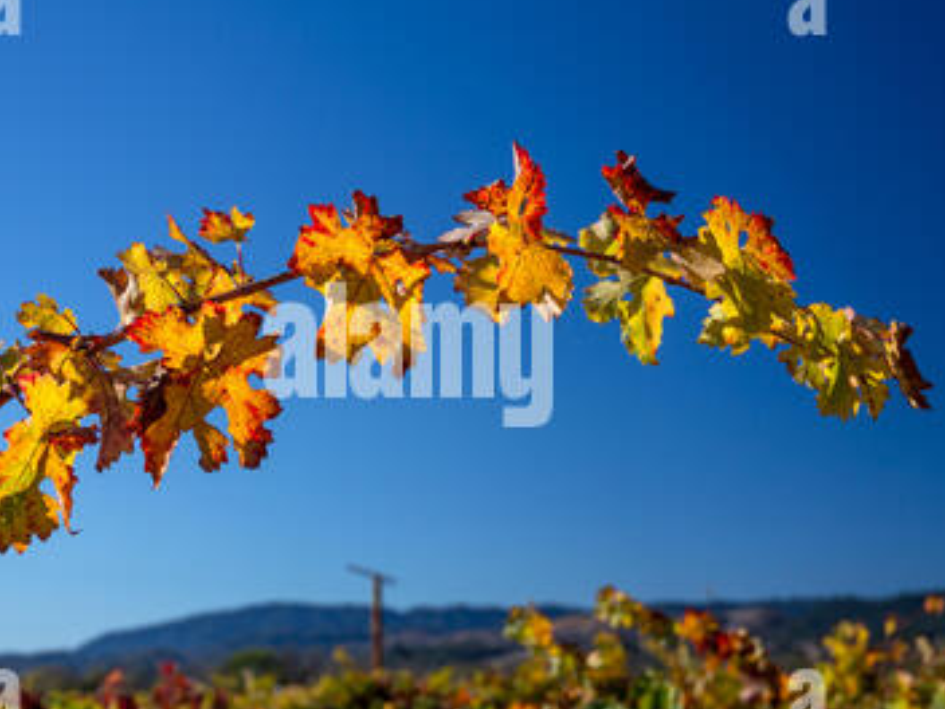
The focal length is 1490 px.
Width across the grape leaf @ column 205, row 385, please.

About 0.105 m

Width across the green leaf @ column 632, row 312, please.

About 0.058 m

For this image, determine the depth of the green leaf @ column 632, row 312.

About 1.001 m

